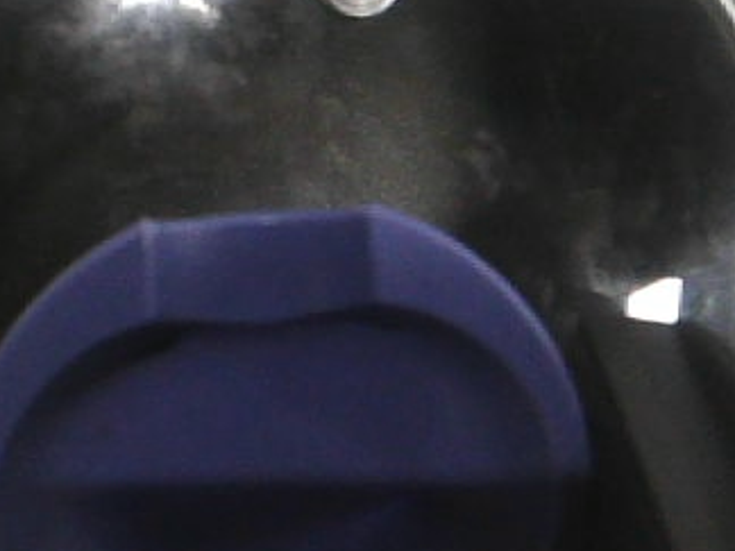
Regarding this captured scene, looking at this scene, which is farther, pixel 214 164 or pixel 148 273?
pixel 214 164

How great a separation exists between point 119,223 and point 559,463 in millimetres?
158

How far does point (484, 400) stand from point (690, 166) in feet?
0.314

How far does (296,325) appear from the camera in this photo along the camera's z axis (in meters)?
0.095

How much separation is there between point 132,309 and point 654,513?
0.043m

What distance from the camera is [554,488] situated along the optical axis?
3.96 inches

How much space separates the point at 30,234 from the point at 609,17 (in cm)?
13.1

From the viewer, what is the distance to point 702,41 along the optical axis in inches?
6.31

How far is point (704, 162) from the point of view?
17.6 centimetres

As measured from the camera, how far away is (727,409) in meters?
0.100

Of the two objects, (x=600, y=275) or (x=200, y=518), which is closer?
(x=200, y=518)

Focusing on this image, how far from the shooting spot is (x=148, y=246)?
90mm

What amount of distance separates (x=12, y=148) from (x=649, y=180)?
0.128 metres

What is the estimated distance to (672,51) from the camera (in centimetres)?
16.8

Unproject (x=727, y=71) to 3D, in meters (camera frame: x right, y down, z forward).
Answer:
(0.051, -0.029, 0.160)

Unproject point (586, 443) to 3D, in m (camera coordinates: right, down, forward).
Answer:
(0.019, 0.014, 0.102)

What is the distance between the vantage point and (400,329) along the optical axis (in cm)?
9.6

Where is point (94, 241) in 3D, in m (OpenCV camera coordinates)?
(-0.059, -0.007, 0.239)

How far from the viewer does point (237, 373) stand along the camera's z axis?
0.313 feet

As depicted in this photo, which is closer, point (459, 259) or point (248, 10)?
point (459, 259)
